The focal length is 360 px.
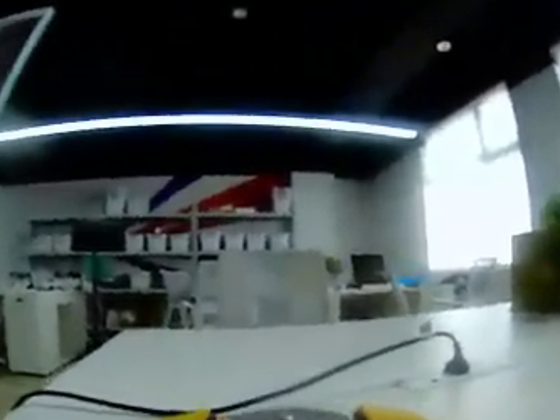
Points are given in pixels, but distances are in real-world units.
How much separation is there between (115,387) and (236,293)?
929 millimetres

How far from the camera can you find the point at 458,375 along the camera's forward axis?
1.250 ft

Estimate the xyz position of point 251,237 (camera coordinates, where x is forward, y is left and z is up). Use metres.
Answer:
(4.996, 0.408, -0.392)

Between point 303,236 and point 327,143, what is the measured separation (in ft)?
4.73

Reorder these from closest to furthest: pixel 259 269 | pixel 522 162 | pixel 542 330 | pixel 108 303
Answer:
pixel 542 330 < pixel 259 269 < pixel 522 162 < pixel 108 303

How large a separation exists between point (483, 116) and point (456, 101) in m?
0.41

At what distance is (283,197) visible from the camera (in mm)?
5234

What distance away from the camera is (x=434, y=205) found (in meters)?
4.01

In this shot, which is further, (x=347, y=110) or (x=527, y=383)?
(x=347, y=110)

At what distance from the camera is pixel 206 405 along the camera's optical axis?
330 mm

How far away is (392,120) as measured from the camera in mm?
4087

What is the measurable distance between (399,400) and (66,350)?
3.48 meters

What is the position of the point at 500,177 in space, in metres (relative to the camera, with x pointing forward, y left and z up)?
(2.922, -2.120, 0.384)

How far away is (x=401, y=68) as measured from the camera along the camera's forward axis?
303.3cm

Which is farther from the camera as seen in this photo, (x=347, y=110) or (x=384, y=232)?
(x=384, y=232)

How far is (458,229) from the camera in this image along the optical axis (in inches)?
139.62

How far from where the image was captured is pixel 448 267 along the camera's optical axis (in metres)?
3.67

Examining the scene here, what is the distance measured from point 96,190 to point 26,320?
9.497 feet

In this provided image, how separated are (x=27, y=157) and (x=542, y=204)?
6292 mm

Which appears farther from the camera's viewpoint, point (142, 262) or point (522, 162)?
point (142, 262)

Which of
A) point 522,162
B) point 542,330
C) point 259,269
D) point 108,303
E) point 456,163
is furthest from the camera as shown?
point 108,303

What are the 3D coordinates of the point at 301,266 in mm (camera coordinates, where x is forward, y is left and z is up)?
(1393, -88, -225)

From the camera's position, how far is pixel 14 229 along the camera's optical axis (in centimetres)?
431.3
